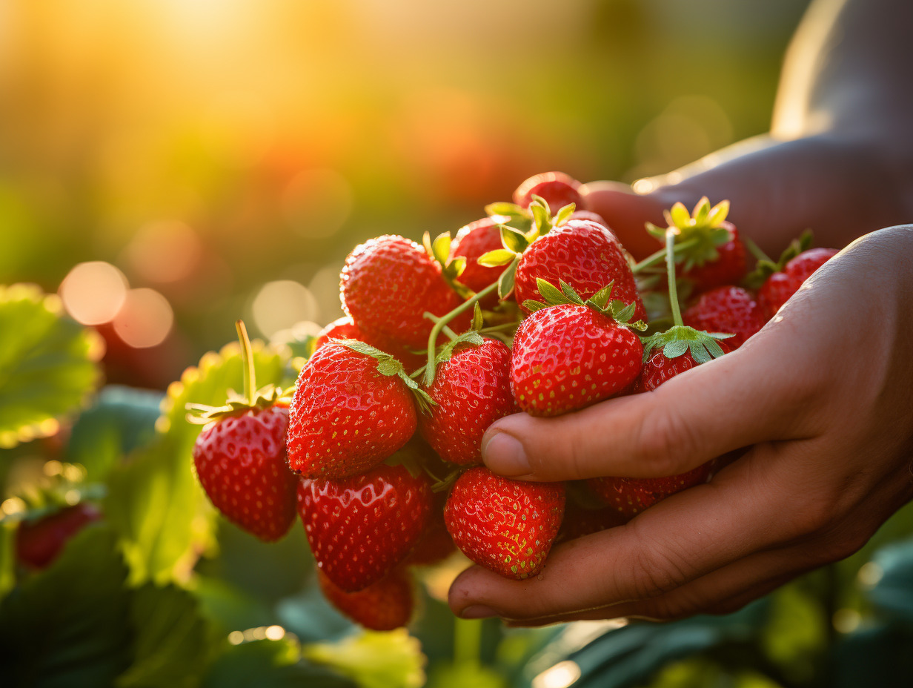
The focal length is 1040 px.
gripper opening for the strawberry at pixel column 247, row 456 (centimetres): 2.4
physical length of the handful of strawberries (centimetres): 16.3
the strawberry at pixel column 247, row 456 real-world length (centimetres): 5.8
